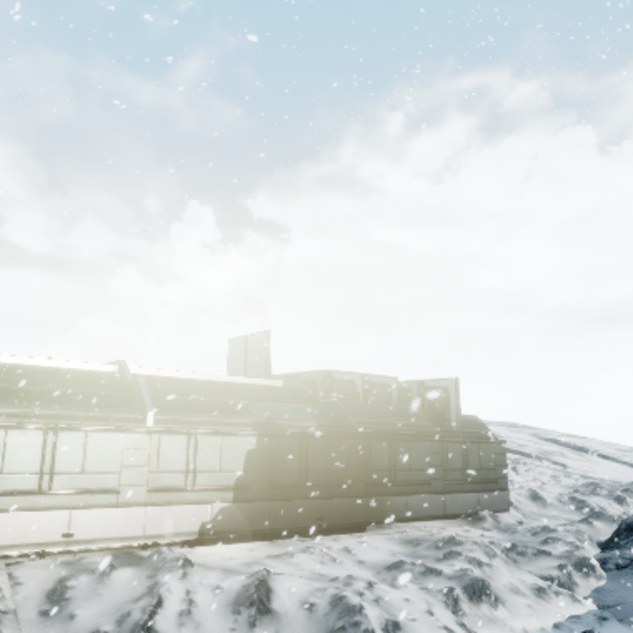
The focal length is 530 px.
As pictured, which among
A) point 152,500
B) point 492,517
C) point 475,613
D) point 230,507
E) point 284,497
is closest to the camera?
point 475,613

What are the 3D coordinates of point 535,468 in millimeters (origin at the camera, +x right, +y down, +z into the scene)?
(12695, 9298, 34217)

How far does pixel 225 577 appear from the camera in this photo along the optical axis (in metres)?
10.6

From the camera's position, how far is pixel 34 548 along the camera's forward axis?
10.8 metres

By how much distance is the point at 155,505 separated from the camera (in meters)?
12.7

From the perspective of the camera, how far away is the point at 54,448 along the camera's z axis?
11399 millimetres

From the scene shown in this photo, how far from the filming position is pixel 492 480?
2084 cm

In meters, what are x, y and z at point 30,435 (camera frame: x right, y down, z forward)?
(-6.45, 2.74, 11.13)

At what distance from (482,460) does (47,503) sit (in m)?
15.3

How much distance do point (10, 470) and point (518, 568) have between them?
1309 cm

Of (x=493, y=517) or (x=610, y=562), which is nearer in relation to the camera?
(x=610, y=562)

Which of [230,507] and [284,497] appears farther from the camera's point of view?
[284,497]

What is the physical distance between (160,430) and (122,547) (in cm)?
283

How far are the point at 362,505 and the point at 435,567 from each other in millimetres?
3948

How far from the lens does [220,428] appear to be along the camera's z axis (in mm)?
14486

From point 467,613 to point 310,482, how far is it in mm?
5354

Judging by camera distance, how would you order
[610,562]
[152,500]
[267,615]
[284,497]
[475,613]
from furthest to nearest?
[610,562] > [284,497] > [152,500] > [475,613] > [267,615]

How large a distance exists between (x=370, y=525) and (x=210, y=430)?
7199 mm

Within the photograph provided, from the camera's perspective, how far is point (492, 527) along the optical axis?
765 inches

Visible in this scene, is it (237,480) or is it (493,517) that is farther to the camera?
(493,517)

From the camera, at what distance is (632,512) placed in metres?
26.2

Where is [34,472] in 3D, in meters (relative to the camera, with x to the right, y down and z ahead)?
(-6.33, 3.55, 11.07)

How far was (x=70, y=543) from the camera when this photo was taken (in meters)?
11.3
